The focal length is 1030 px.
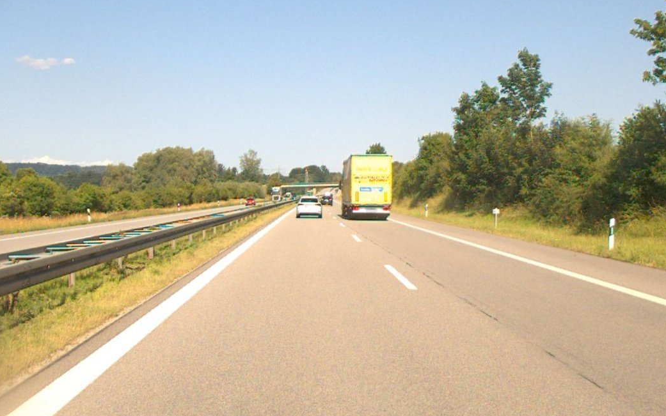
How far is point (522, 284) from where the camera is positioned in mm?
18412

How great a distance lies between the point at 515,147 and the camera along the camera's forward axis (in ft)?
199

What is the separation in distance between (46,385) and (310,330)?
4.17 metres

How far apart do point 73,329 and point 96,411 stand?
4.21 m

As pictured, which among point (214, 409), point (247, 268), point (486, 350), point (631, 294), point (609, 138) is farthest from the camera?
point (609, 138)

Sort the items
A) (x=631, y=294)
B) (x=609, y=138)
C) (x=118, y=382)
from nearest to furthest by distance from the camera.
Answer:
(x=118, y=382) < (x=631, y=294) < (x=609, y=138)

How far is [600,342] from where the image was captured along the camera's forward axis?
1107cm

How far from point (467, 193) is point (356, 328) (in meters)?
64.5

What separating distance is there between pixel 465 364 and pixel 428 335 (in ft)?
6.40

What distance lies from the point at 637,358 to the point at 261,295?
23.9 feet

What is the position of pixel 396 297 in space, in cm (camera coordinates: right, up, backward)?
(97, -131, -1594)

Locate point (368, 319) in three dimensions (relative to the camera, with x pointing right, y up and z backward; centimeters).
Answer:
(45, -133, -1297)

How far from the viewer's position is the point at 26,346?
1002 centimetres

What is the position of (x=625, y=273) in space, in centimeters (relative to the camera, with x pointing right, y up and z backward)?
(596, -128, -2113)

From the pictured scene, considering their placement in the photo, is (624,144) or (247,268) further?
(624,144)

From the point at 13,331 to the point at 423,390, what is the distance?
16.1ft

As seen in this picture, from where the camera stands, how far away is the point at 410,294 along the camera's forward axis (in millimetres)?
16264

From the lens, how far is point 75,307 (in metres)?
13.4

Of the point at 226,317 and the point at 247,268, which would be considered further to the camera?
the point at 247,268

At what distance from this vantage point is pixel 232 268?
71.4 feet

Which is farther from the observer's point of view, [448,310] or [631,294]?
[631,294]

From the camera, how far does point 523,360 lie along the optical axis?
9810mm

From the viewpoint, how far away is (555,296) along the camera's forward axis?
53.4 ft
